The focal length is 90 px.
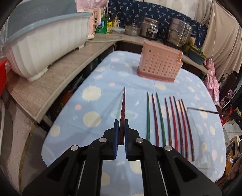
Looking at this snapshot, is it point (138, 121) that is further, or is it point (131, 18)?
point (131, 18)

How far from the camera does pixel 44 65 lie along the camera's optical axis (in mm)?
210

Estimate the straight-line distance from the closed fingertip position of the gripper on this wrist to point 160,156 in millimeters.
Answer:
79

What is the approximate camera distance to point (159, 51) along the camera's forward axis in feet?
0.929

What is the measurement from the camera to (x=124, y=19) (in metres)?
0.960

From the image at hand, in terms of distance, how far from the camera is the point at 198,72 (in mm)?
758

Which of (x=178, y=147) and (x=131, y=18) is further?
(x=131, y=18)

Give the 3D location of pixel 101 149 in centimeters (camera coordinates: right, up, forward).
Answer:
(-1.6, -4.2, 6.6)

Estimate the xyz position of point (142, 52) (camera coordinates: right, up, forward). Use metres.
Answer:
(0.082, 0.178, 0.326)

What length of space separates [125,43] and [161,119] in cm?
73.6

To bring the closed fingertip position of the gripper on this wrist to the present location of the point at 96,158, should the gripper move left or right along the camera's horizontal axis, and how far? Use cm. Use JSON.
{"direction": "left", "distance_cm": 1.7}

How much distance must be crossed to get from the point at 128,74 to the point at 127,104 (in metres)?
0.158

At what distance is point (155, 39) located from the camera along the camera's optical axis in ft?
2.886

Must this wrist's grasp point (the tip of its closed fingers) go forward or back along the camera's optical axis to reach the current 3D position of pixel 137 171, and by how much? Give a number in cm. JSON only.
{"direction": "forward", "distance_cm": 2.1}

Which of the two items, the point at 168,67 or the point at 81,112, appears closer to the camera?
the point at 81,112

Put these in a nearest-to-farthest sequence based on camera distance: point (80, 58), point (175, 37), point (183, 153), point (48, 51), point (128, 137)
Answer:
point (128, 137)
point (183, 153)
point (48, 51)
point (80, 58)
point (175, 37)

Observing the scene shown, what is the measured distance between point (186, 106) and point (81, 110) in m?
0.362

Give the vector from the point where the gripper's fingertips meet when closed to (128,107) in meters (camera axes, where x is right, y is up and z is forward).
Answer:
(0.021, 0.006, 0.134)

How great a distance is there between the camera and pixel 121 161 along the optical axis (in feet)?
0.543

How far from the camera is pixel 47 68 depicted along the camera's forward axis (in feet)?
0.819

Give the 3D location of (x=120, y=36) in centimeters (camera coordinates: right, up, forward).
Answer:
(-0.7, 50.1, 63.8)

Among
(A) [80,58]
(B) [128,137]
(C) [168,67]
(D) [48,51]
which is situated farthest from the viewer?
(C) [168,67]

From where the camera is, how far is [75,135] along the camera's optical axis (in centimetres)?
18.9

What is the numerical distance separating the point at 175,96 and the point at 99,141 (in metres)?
0.342

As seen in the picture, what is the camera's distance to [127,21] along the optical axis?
97.7 centimetres

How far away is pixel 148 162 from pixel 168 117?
0.239 meters

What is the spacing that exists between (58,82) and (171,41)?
3.481ft
